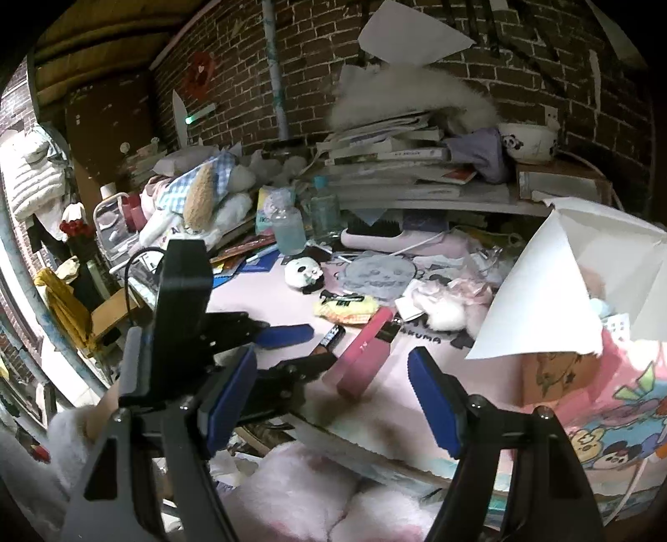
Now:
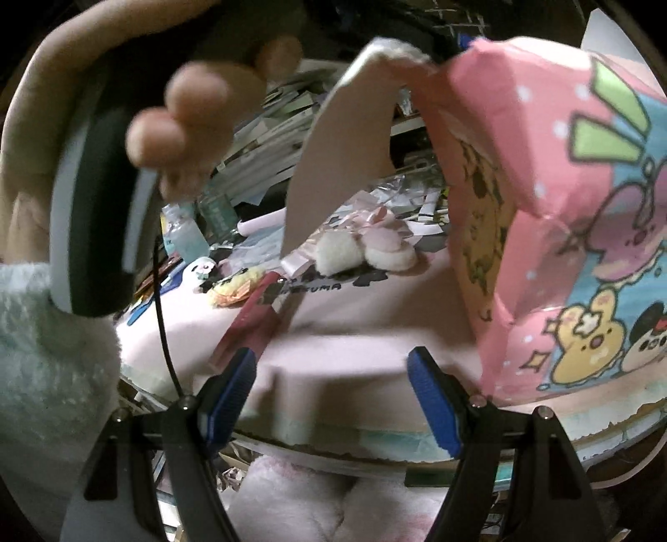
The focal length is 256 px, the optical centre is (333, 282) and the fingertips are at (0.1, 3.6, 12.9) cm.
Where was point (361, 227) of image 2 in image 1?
[467, 295]
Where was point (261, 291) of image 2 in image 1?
[377, 325]
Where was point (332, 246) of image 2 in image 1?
[447, 310]
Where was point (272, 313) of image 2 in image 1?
[388, 351]
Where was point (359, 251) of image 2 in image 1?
[464, 319]
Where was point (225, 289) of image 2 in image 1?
[340, 310]
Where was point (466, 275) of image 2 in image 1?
[534, 376]
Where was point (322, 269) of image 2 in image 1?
[433, 325]
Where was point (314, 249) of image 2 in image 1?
[431, 307]
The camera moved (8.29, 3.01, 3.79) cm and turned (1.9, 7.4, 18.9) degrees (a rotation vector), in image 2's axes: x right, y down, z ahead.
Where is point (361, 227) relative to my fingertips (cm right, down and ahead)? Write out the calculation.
Same point in image 1: (467, 295)
Lens distortion: too large to triangulate
Depth by eye: about 21.4 cm
Right of the camera = (x - centre x) * depth / focal length = (361 - 333) * 21.4 / 256 = 2.3 cm
Down from the camera = (y - centre y) * depth / focal length = (227 - 282) * 21.4 / 256 = -4.6 cm
From the fingertips = (right, down, depth) - fingertips = (2.3, -4.6, 21.4) - (0.1, 3.6, 12.9) = (2.2, -8.2, 8.5) cm
Would closing now pinch that exact spot? no
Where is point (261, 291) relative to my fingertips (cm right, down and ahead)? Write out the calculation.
Same point in image 1: (377, 325)
Lens distortion: small
Corrected for the turn = (377, 325) rotated by (-1.9, -7.4, -18.9) degrees = (357, 322)
Shift in x = 357 - 261 = 96 px
Pixels from centre = 357 - 333 = 24 px
Depth = (focal length * move right - pixels from centre * move ahead) / shift = (256 * 8.29 - 24 * 3.79) / 96 = (2122.24 - 90.96) / 96 = 2031.28 / 96 = 21.2 cm
Right of the camera: about -6.1 cm
Down from the camera: about 0.8 cm
From the fingertips = (right, down, depth) - fingertips = (-6.1, 0.8, 21.2) - (0.1, 3.6, 12.9) = (-6.2, -2.8, 8.3) cm
Would closing now pinch that exact spot? no
